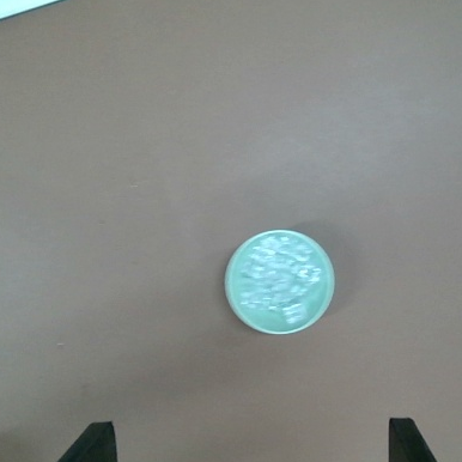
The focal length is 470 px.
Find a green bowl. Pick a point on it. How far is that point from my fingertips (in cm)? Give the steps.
Where the fingertips would meet: at (253, 427), depth ≈ 16.4 cm
Green bowl: at (266, 317), depth ≈ 61.0 cm
Ahead = object depth − fingertip depth = 61.0 − 16.4 = 44.6 cm
Right of the fingertips ≈ -1.3 cm
Down from the fingertips ≈ 1.7 cm
Distance = √(ahead² + right² + down²) = √(44.6² + (-1.3)² + 1.7²) = 44.7 cm
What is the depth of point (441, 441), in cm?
66.8
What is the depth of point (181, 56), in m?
0.603
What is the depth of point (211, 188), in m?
0.624
